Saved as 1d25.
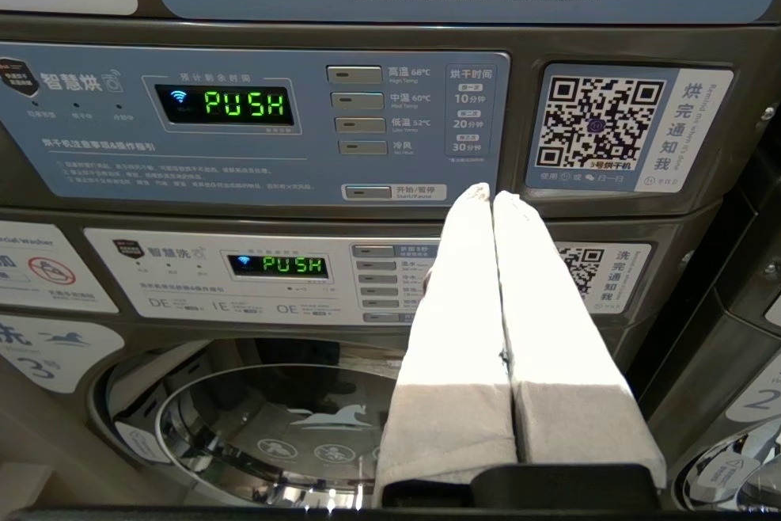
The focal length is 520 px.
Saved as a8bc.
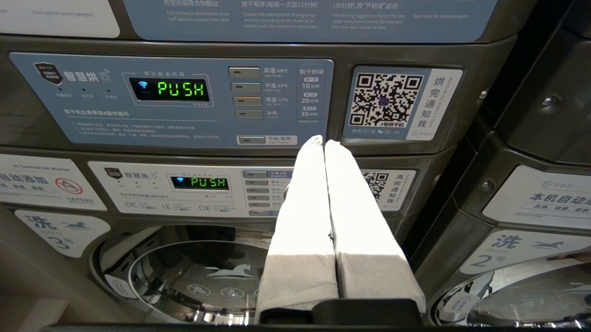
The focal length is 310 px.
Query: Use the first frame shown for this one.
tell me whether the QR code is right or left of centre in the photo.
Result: Right.
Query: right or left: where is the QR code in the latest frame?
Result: Right.
